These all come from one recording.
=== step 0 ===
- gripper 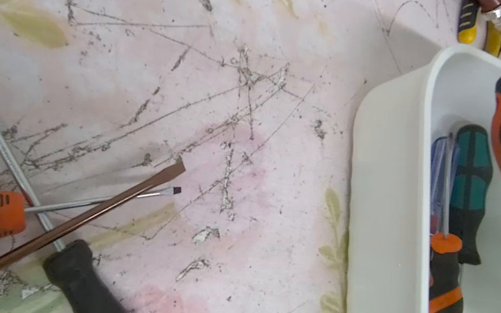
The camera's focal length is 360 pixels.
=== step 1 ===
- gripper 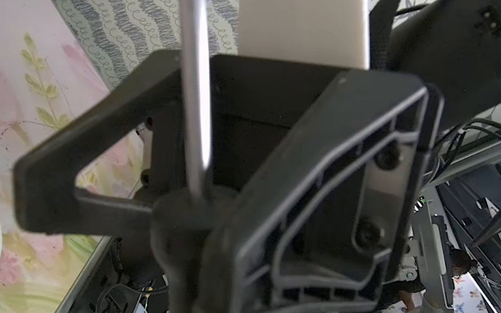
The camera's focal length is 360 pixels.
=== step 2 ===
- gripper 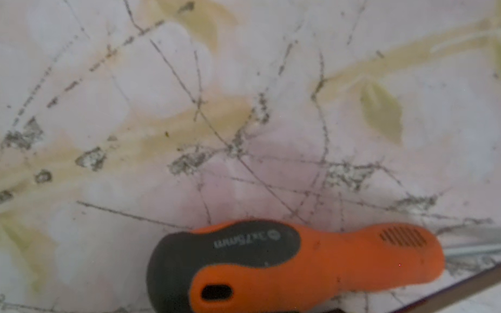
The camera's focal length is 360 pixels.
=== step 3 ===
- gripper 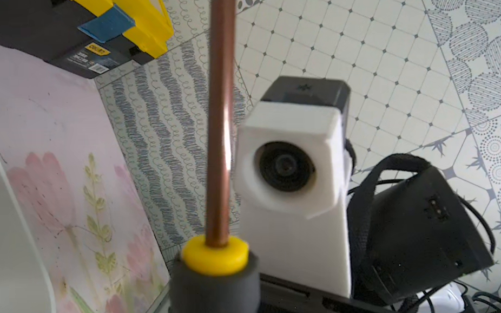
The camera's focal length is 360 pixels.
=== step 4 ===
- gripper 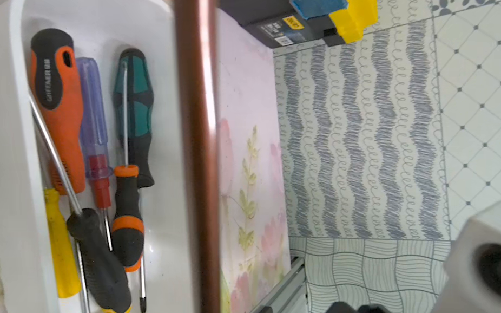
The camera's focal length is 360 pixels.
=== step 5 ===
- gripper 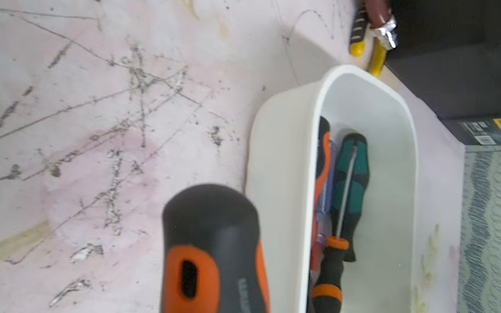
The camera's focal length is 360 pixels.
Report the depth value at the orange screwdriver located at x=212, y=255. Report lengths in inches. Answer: 2.7 in.
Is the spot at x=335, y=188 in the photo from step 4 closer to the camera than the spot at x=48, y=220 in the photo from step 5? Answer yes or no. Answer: No.
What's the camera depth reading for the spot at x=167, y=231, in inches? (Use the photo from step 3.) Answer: 30.7 in.
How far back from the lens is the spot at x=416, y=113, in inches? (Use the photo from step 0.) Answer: 8.9 in.
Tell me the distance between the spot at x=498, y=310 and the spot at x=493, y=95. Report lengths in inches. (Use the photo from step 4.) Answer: 23.4 in.
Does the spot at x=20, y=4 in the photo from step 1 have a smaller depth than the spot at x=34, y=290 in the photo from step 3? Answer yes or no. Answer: No.
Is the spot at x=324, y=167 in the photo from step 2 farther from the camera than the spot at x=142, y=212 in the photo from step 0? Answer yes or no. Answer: No.
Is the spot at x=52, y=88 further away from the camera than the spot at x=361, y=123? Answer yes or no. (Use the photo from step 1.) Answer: Yes.
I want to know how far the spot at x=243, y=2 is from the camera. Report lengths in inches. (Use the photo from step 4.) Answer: 19.0 in.
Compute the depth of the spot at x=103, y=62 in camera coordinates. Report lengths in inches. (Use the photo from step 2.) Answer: 4.1 in.
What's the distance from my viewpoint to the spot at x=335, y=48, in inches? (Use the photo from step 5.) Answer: 14.7 in.
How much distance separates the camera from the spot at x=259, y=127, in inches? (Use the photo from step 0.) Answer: 9.3 in.
